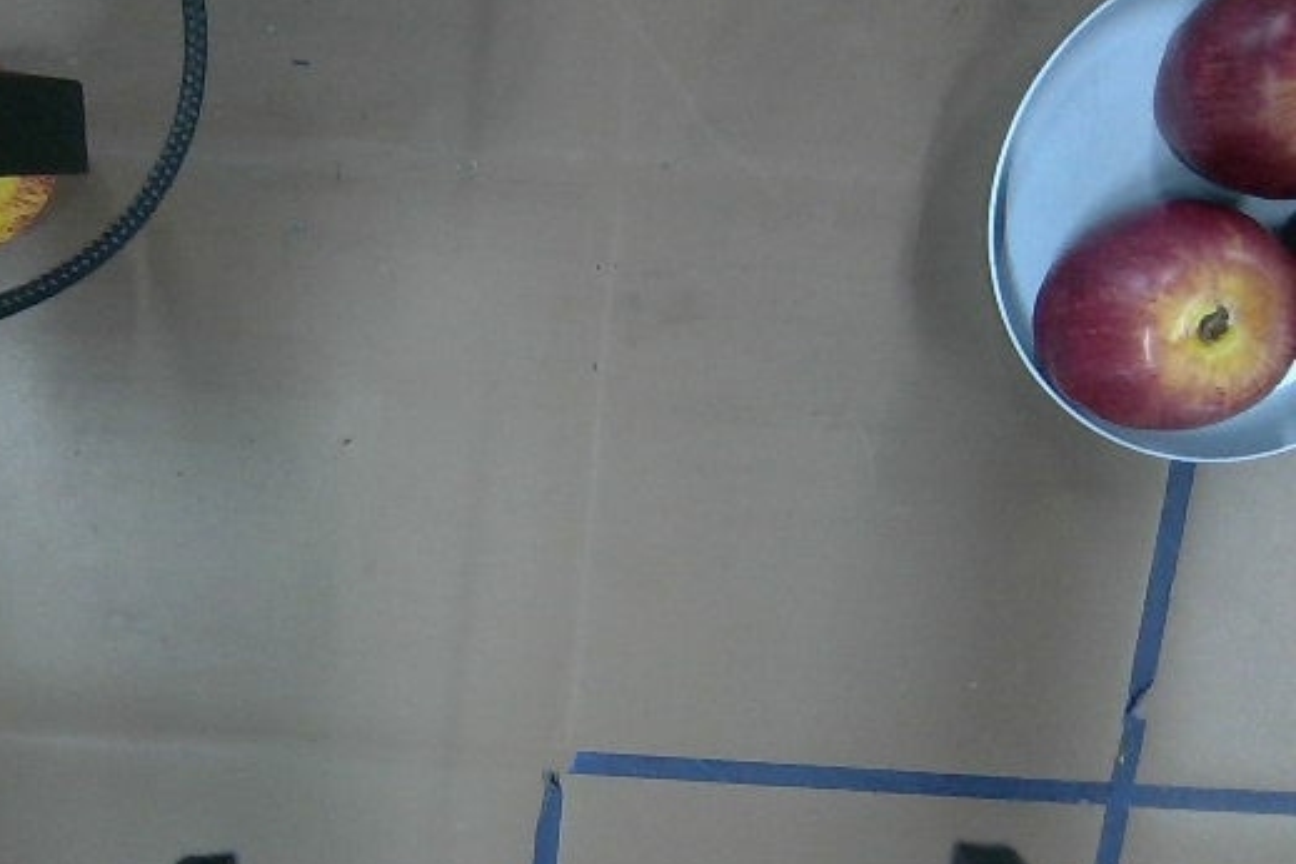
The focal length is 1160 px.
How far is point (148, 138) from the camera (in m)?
0.43
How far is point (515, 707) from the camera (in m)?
0.47
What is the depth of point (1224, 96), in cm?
37.2
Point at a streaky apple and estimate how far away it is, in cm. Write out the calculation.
Pixel: (1164, 315)
Edges: (1164, 203), (1164, 428)
Size in the image = 428 - 203 = 225 px
Real size ≈ 7.6 cm
Distance from the camera = focal length · real size / size in the image = 1160 · 7.6 / 225 = 39.2 cm
